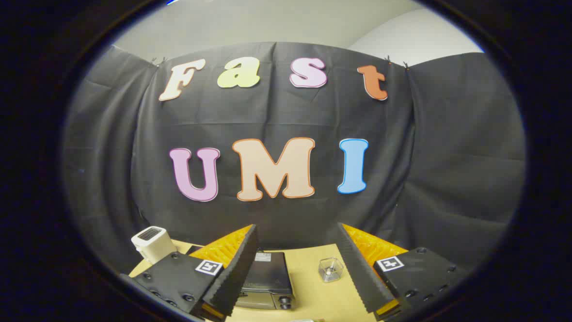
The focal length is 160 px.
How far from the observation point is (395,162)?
74.8 centimetres

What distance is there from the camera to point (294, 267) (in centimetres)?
56.4

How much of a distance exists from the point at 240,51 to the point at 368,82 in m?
0.747

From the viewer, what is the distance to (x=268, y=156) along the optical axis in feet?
2.212

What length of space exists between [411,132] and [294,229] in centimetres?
95.3

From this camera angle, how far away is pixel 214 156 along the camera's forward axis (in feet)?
2.184

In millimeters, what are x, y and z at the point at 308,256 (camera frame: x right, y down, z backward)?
(102, 549, -653)

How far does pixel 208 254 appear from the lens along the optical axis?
0.081m

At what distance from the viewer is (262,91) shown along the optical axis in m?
0.673

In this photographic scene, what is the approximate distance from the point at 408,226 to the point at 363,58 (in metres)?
1.247

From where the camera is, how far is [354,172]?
28.65 inches

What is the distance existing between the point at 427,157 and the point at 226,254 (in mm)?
1008

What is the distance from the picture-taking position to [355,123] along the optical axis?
718 mm

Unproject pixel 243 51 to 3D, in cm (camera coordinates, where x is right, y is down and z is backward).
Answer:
(-25.2, -69.5, -65.0)

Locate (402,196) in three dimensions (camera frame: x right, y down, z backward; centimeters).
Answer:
(72.9, 25.8, -78.5)

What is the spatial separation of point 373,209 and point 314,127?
611mm

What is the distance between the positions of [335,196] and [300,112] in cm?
48.6

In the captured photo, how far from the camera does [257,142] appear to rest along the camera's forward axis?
2.191 feet
